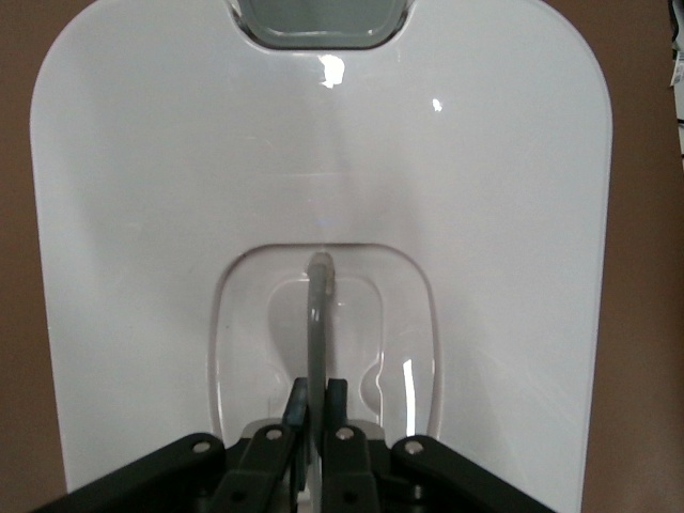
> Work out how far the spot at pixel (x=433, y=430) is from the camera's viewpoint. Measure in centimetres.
17.9cm
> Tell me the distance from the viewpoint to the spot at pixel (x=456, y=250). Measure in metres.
0.170m
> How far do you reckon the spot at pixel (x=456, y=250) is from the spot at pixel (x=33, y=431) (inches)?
17.5in
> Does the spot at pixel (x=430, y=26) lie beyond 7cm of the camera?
Yes
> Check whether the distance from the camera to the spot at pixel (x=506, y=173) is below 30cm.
Yes
